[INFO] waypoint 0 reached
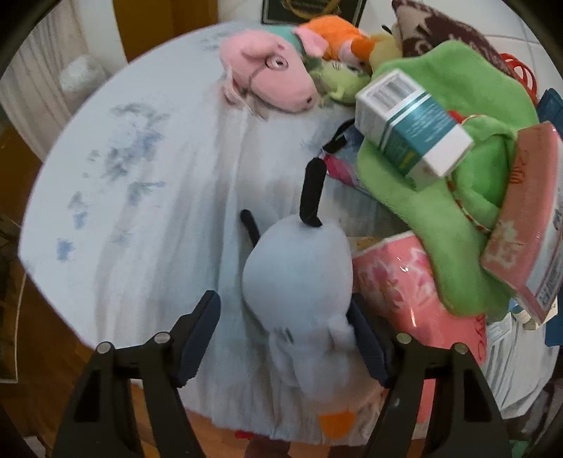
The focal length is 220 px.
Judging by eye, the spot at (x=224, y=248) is 14 cm from the camera.
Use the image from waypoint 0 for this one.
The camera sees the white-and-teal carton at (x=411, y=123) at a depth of 7 cm.
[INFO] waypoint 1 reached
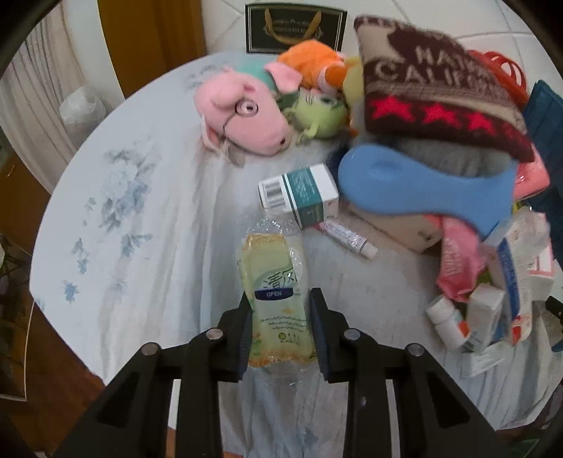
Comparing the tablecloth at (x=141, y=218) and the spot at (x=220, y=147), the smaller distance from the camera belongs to the tablecloth at (x=141, y=218).
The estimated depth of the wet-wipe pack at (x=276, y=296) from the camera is 10 cm.
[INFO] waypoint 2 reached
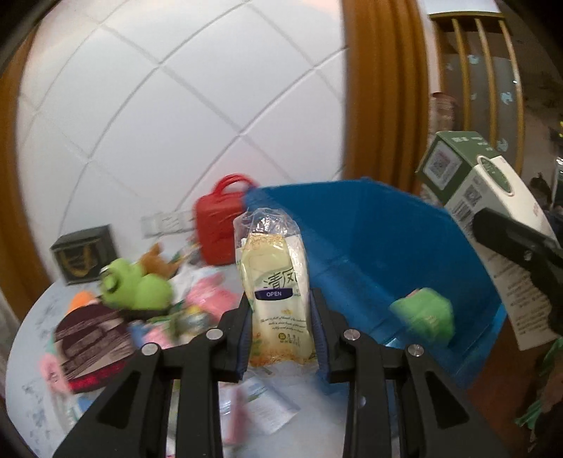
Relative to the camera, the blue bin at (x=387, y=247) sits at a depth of 62 cm.
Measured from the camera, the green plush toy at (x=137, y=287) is 45 cm away.
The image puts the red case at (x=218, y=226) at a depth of 66 cm.
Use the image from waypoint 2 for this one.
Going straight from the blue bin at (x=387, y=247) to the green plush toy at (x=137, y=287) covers 72 cm.
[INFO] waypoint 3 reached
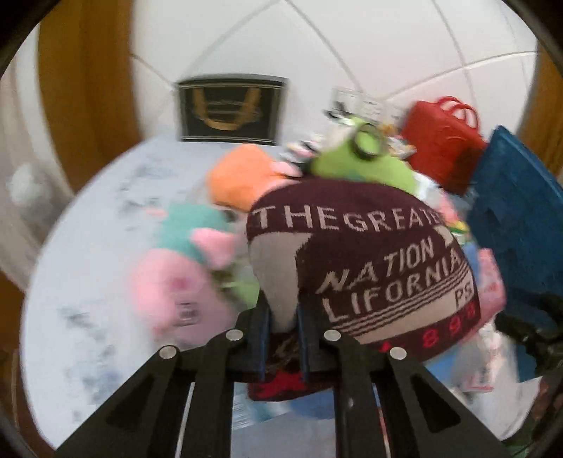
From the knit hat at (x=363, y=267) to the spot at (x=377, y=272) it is 1 cm.
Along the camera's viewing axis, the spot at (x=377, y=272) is 13 cm out.
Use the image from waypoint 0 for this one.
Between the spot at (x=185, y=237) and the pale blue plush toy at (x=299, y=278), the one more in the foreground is the pale blue plush toy at (x=299, y=278).
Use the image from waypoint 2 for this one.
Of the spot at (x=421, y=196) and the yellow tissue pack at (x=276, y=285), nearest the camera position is the yellow tissue pack at (x=276, y=285).
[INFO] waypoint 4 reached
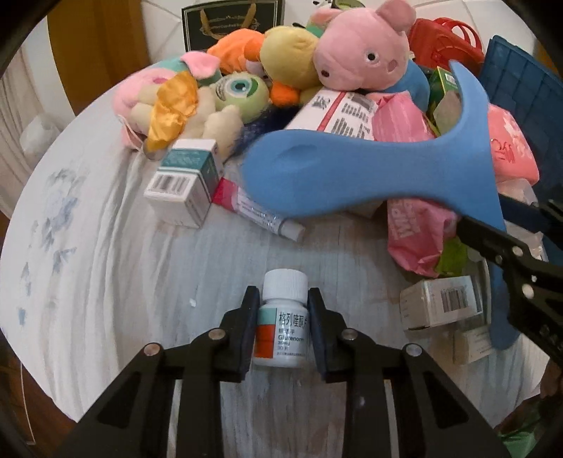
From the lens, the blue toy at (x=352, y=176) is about 10 cm away.
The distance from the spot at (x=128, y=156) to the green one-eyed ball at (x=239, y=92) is 14 cm.
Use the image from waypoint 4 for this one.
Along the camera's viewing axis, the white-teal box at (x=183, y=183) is 12 cm out.
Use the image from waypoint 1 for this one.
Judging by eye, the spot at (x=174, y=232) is 18 cm from the camera.
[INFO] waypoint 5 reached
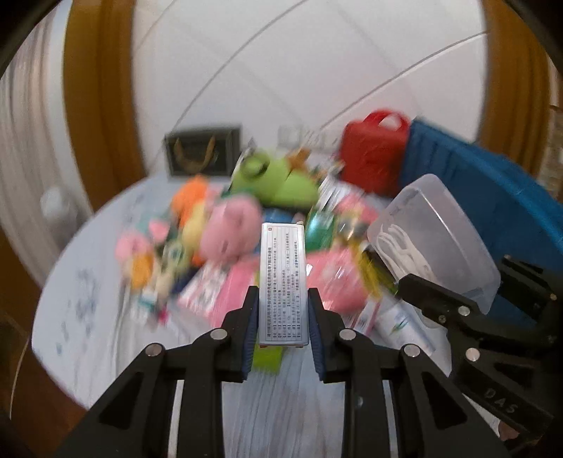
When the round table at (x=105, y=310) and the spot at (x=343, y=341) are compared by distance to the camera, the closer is the spot at (x=343, y=341).
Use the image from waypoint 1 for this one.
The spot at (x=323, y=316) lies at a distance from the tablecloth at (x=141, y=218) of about 20 cm.
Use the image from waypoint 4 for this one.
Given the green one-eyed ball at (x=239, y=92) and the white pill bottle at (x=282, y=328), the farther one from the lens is the green one-eyed ball.
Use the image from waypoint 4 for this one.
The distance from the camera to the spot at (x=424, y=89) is 17 cm.
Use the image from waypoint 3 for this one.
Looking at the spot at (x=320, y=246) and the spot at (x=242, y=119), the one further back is the spot at (x=242, y=119).
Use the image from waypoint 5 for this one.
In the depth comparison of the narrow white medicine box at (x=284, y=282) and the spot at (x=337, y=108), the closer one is the narrow white medicine box at (x=284, y=282).
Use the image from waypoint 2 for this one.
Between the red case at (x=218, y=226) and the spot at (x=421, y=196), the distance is 104 cm.
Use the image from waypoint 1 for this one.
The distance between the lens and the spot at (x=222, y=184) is 21 cm.
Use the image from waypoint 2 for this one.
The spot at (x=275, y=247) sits 11 cm from the camera.
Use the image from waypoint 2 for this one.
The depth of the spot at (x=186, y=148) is 67 cm.
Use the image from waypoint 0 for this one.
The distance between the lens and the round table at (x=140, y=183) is 16 cm.
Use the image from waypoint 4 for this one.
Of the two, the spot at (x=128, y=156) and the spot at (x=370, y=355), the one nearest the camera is the spot at (x=370, y=355).
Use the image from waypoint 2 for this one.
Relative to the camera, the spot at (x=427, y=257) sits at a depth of 49 cm.
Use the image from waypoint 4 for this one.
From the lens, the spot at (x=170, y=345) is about 11 cm away.
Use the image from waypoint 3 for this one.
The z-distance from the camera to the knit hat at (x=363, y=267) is 13 cm.
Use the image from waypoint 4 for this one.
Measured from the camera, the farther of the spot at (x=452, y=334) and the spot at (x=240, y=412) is the spot at (x=452, y=334).
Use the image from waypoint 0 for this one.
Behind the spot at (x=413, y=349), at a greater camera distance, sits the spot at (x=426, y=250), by 3 cm.
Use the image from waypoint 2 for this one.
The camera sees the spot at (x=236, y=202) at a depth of 66 cm.
